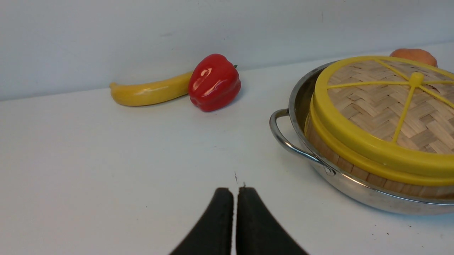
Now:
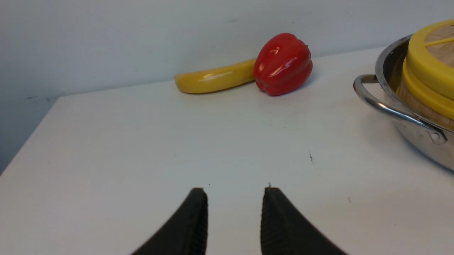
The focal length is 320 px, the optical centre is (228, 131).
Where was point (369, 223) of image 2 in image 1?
hidden
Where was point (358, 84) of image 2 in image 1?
[272, 121]
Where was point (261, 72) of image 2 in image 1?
[195, 91]
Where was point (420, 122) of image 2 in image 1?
[317, 159]
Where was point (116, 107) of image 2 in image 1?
[50, 119]
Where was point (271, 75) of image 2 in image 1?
[203, 94]
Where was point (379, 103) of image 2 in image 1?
[286, 142]
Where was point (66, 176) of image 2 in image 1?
[2, 199]
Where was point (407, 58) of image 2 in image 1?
[313, 96]
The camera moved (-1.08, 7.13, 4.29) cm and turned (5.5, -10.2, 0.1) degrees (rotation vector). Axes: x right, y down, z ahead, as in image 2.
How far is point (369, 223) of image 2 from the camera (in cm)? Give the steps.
Same point in image 1: hidden, so can't triangulate
Depth ≈ 28.2 cm
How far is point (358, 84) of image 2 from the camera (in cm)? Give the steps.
Same point in image 1: (272, 121)
Lens distortion: small
Corrected for the turn = (272, 121) rotated by (-5.5, 10.2, -0.1) degrees = (332, 152)
Shift in y = 152 - 84 = 68 px
Pixels from centre = 152 - 131 = 21 px
Depth = (focal length · move down - pixels from centre · move ahead) / shift = (320 · 7.13 - 21 · 4.29) / 68 = (2281.6 - 90.09) / 68 = 2191.51 / 68 = 32.2 cm
